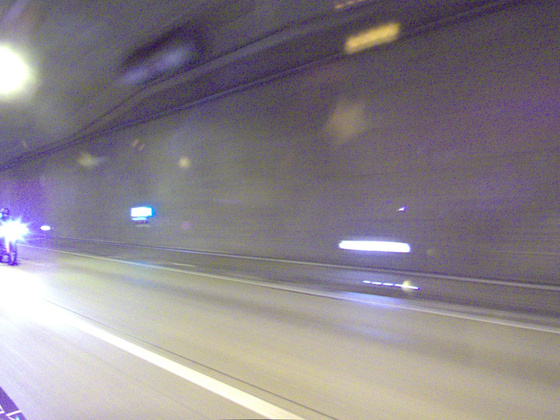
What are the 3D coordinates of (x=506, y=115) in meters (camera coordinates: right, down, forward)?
(3.80, -1.54, 6.07)

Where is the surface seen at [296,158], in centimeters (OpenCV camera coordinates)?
(40, -124, 865)

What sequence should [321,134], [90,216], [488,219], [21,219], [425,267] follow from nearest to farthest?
[488,219] → [425,267] → [321,134] → [90,216] → [21,219]

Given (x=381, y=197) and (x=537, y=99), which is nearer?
(x=537, y=99)

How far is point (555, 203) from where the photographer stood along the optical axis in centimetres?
576

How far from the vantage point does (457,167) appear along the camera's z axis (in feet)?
21.5

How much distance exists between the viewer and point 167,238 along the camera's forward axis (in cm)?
1210

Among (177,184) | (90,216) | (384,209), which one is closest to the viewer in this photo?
(384,209)

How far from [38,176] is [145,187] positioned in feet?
38.7

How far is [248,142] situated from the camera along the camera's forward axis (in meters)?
9.56

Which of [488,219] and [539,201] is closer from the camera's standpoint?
[539,201]

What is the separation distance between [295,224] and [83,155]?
488 inches

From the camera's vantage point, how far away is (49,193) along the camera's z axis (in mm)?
19015

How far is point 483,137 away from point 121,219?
12.7m

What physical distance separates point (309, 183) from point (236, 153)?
261cm

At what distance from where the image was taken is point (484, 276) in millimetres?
6372

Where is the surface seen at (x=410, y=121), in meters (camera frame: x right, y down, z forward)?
(2.57, -1.69, 7.03)

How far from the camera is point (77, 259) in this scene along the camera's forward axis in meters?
11.4

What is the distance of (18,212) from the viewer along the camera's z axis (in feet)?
74.9

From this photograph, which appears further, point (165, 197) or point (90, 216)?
point (90, 216)

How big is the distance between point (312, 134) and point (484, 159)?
11.9 ft

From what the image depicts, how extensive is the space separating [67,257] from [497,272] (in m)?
12.6

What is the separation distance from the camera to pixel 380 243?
750 cm
